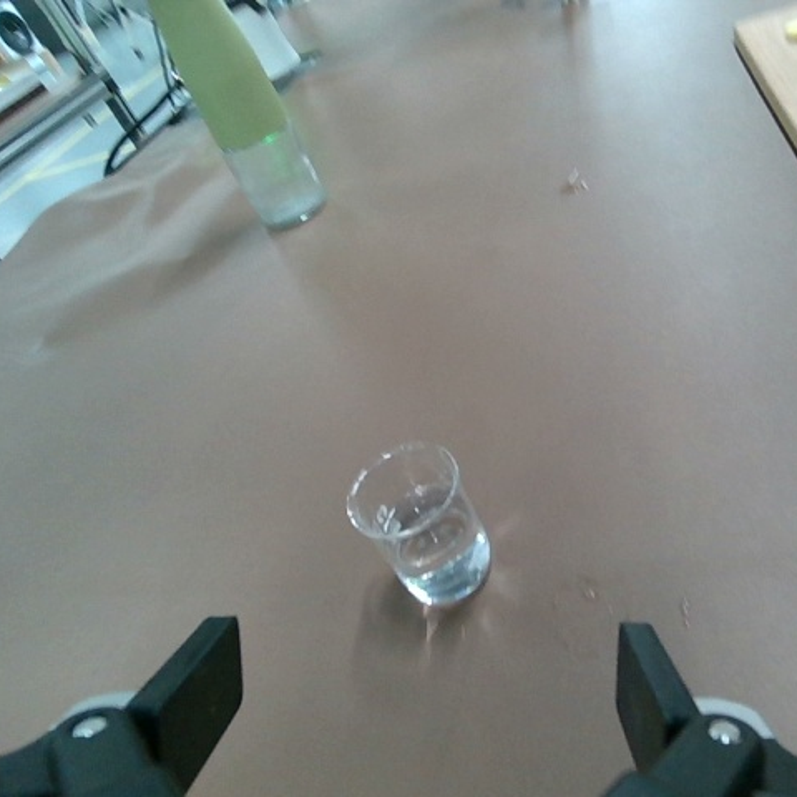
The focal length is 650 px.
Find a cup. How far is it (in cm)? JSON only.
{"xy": [430, 548], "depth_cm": 26.4}
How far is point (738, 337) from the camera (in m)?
0.354
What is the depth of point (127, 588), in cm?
35.3
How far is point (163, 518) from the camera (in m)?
0.385
